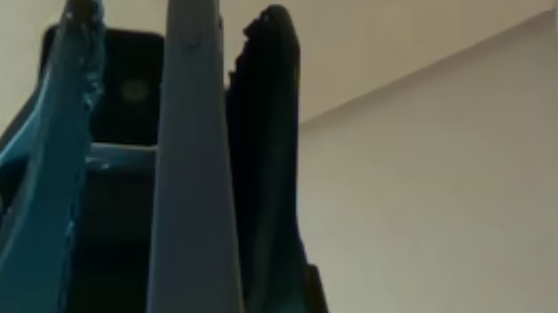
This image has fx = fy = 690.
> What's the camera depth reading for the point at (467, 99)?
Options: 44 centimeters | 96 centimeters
96 centimeters
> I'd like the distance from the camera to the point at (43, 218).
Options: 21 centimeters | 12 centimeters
12 centimeters
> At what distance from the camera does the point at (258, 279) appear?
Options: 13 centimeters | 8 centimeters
13 centimeters
